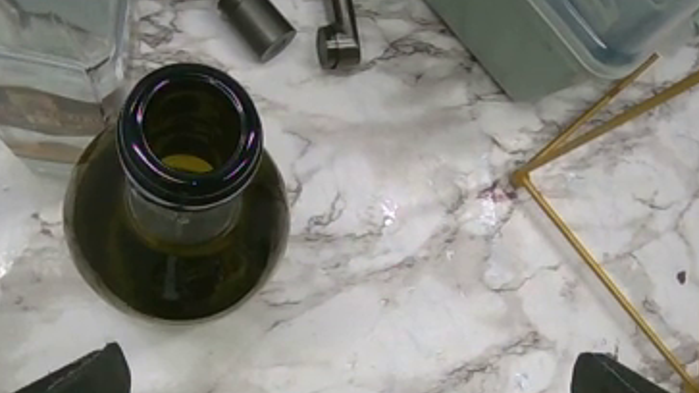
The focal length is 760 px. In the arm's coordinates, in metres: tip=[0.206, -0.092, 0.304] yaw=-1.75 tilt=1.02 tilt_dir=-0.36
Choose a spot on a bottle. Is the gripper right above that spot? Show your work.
Bottle: pixel (174, 201)
Where the gripper would land: (225, 368)
Offset right in the image: about -0.034 m
Offset up in the image: about 0.032 m
Image right, in the arm's axes = (cos(yaw), sin(yaw)) = (cos(-1.75), sin(-1.75)) = (-0.178, -0.984)
Image up, in the arm's axes = (-sin(yaw), cos(yaw)) = (0.984, -0.178)
Move = offset right * image right + offset up * image up = -0.034 * (-0.178, -0.984) + 0.032 * (0.984, -0.178) = (0.038, 0.028) m
New position = tip + move = (0.206, -0.092) + (0.038, 0.028) = (0.244, -0.064) m
Length of the move = sqrt(0.038^2 + 0.028^2) = 0.047 m
Lined up (within 0.02 m)? 0.047 >= 0.02, so no
